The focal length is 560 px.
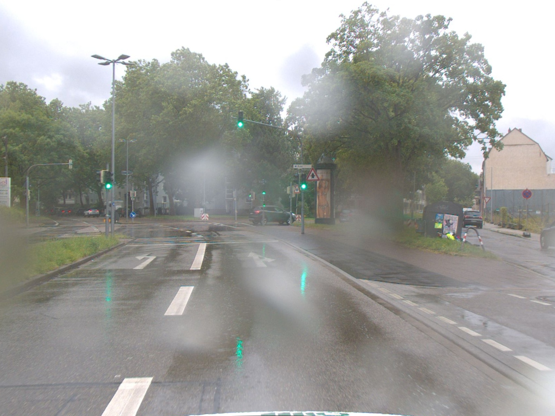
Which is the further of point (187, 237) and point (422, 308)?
point (187, 237)

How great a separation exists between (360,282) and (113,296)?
4825 mm

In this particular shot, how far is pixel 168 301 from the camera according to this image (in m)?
9.30

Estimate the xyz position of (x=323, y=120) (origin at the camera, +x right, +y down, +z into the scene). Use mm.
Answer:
(2445, -4500, 30015)

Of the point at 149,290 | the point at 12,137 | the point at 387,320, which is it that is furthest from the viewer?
the point at 12,137

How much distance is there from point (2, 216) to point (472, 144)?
3808 centimetres

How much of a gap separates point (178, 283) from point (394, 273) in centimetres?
514

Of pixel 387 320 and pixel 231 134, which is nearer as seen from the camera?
pixel 387 320

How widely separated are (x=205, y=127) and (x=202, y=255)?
170 feet

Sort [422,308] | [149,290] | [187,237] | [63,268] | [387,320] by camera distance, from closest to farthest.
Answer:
[387,320] → [422,308] → [149,290] → [63,268] → [187,237]

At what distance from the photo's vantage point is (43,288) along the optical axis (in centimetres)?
1262

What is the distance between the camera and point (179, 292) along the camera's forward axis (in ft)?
33.8

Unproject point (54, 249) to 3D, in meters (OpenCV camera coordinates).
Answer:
(-6.50, 1.16, 16.34)

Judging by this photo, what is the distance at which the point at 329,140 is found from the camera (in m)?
35.7

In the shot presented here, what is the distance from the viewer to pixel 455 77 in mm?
26424

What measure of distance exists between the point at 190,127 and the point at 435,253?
51.6 meters

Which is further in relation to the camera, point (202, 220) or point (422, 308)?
point (202, 220)

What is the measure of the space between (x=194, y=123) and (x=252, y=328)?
2406 inches

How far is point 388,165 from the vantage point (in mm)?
29325

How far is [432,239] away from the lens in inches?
793

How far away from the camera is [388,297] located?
949 cm

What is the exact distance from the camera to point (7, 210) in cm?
4854

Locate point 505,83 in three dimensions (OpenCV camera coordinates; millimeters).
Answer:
(10141, -5254, 24851)
